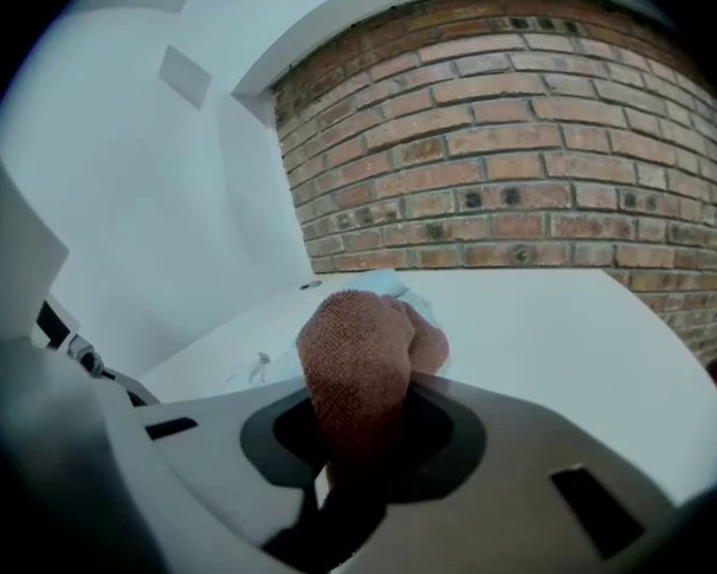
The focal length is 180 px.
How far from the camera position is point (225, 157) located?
0.384 meters

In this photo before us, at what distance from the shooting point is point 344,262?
1.791ft

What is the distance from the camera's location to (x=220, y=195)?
1.295 feet

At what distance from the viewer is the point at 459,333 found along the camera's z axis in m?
0.202

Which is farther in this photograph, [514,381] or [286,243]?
[286,243]

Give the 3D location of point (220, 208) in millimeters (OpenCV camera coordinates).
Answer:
(-379, -213, 399)

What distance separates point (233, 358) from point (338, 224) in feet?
1.373

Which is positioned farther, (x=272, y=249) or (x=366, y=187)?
(x=272, y=249)

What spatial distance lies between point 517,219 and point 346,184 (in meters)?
0.414

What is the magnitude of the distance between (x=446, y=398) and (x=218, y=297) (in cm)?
53.2

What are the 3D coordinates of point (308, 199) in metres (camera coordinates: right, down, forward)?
(-0.161, -0.278, 0.523)

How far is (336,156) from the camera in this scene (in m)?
0.418

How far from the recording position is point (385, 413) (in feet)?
0.235

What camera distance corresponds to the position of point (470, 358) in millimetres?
164

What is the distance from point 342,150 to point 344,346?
512 millimetres

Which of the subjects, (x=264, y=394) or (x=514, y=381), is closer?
(x=264, y=394)

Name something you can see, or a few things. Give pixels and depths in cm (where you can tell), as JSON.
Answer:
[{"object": "brick wall", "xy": [518, 165]}, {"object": "rust-brown cloth", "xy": [356, 341], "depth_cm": 6.3}]

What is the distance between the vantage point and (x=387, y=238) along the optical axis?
442 mm
